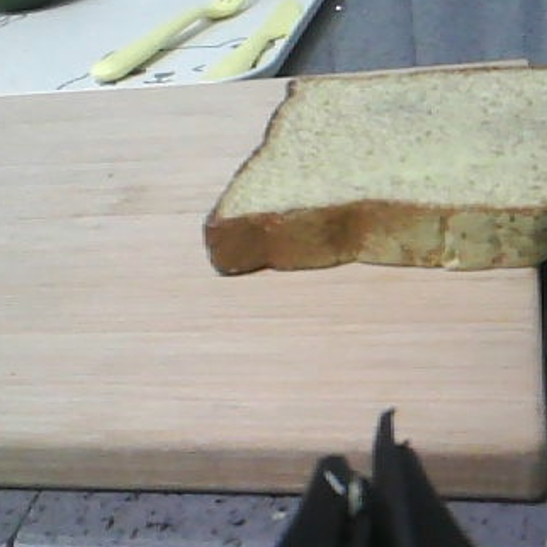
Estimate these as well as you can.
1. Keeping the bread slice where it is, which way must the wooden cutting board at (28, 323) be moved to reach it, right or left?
right
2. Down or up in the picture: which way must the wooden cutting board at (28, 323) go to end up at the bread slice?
up
